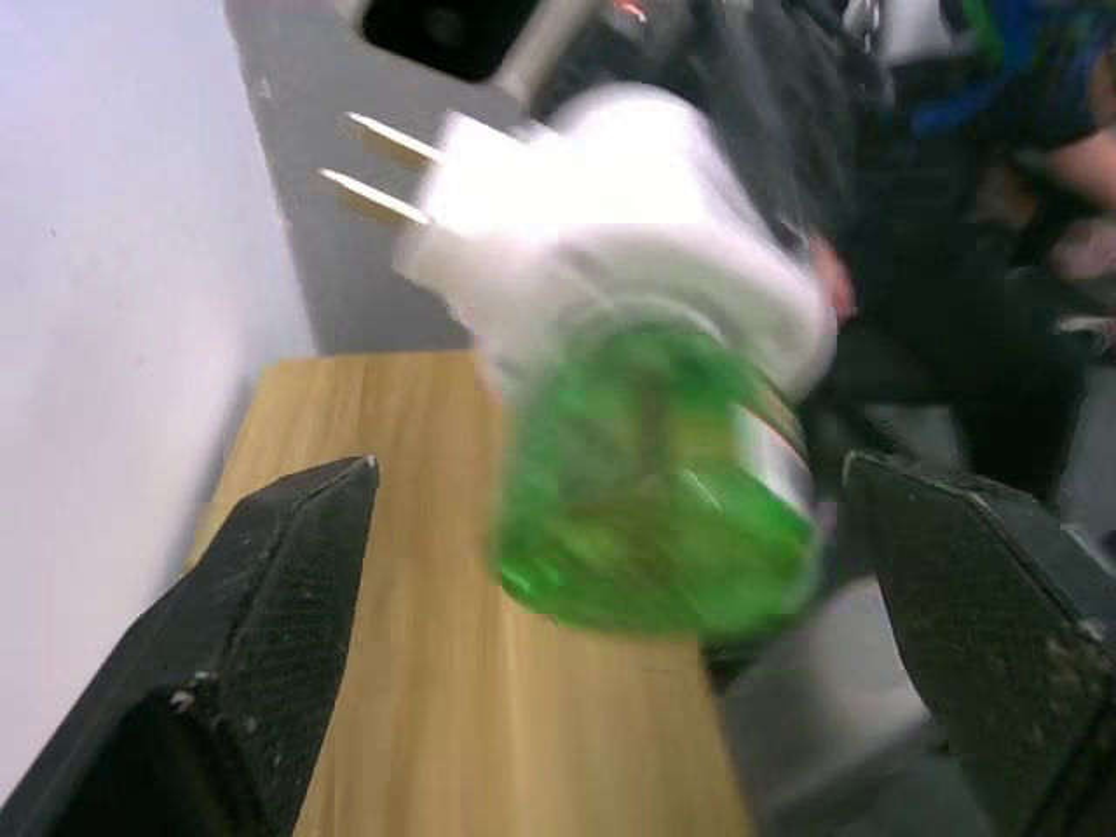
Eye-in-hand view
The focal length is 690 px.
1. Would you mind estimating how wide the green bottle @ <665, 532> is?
roughly 1.5 inches
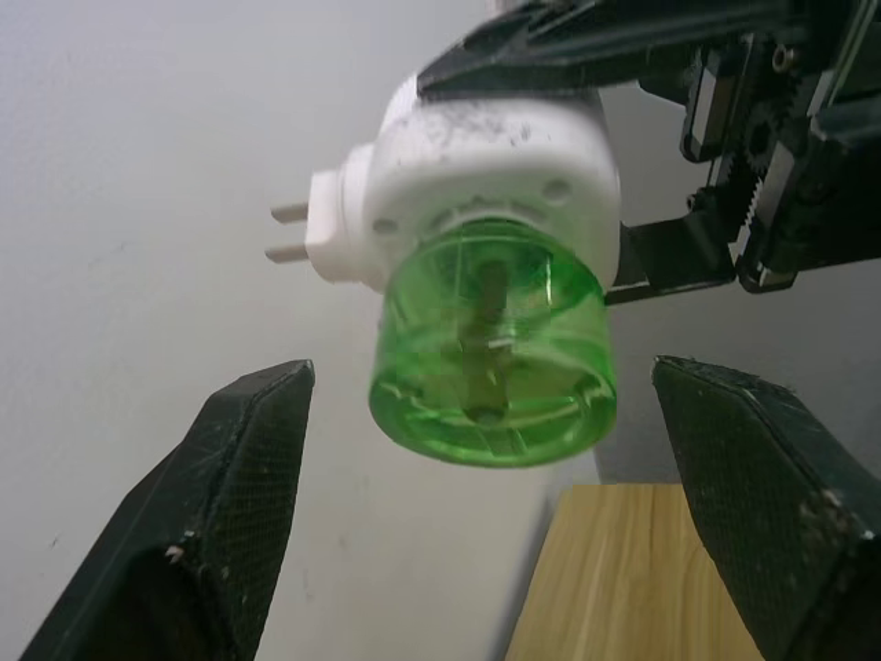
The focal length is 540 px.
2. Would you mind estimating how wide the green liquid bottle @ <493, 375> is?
roughly 1.5 inches
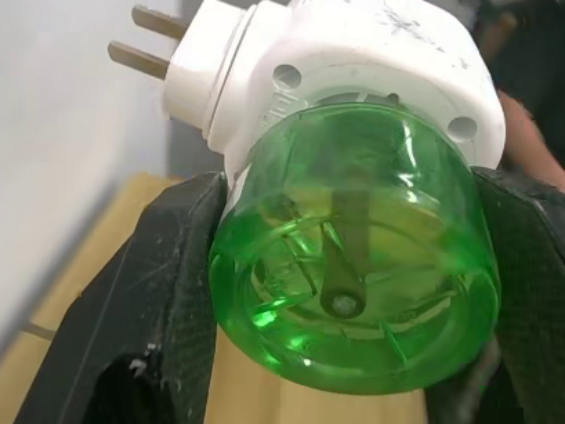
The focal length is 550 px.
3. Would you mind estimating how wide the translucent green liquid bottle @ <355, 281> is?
roughly 1.6 inches
